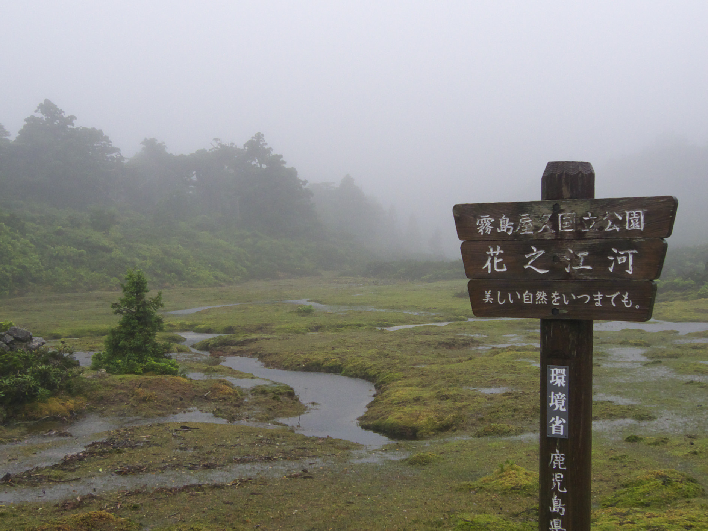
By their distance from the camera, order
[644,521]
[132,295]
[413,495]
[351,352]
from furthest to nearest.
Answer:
1. [351,352]
2. [132,295]
3. [413,495]
4. [644,521]

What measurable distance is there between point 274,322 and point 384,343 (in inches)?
347

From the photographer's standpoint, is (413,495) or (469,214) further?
(413,495)

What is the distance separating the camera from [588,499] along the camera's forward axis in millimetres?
4478

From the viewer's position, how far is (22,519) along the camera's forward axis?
27.9 ft

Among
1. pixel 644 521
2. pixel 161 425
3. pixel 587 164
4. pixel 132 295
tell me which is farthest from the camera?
pixel 132 295

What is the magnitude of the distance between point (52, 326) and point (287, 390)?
17.8 m

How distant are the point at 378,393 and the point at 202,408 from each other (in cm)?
486

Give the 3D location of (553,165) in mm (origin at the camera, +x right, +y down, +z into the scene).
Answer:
(1269, -623, 4702)

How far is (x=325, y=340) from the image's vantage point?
27962 mm

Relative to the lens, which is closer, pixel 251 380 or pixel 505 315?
pixel 505 315

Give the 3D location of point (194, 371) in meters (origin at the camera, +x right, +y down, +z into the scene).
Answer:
(-4.80, 3.22, 21.59)

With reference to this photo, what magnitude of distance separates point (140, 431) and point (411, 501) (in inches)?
262

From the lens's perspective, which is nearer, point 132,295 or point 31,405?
point 31,405

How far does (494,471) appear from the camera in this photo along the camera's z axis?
34.3ft

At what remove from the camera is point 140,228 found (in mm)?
76002

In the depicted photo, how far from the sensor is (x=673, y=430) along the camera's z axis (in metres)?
13.4

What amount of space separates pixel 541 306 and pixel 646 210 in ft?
2.76

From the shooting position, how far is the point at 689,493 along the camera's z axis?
29.8 ft

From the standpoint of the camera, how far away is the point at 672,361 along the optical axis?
2167 centimetres

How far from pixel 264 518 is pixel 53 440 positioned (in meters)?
6.33

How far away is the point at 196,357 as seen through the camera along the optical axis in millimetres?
24769

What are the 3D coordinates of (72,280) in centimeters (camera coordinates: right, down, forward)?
(-2068, 122, 5289)
